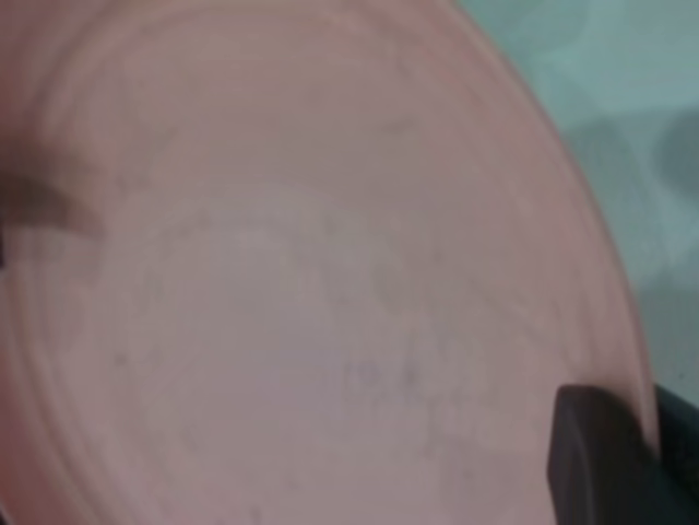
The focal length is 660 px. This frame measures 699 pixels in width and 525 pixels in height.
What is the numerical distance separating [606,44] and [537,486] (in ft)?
0.534

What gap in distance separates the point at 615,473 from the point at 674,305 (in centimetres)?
12.1

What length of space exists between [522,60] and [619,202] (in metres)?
0.079

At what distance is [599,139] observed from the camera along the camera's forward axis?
0.229 metres

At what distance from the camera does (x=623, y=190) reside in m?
0.218

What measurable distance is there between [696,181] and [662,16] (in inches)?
2.32

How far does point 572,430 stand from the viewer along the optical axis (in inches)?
4.18

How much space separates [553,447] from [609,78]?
15.8 cm

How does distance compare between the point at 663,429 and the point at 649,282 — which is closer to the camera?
the point at 663,429

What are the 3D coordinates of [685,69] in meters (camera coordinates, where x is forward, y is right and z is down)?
(0.208, 0.106, -0.062)

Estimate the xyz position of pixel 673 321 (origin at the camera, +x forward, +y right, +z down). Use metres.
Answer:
(0.197, 0.097, 0.016)

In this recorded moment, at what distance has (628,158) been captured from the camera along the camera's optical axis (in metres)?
0.218

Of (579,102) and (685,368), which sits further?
(579,102)

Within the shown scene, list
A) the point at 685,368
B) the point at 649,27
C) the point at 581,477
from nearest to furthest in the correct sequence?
the point at 581,477 < the point at 685,368 < the point at 649,27

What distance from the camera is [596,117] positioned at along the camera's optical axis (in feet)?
0.758

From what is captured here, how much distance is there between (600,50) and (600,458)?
7.13 inches

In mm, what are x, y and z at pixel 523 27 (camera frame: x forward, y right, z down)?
(267, 72, -96)

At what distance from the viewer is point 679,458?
110mm

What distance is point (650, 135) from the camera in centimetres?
21.4

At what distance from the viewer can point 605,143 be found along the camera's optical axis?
226 mm

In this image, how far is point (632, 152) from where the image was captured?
218 millimetres

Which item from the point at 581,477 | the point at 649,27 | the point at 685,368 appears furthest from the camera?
the point at 649,27

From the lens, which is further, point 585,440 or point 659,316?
point 659,316
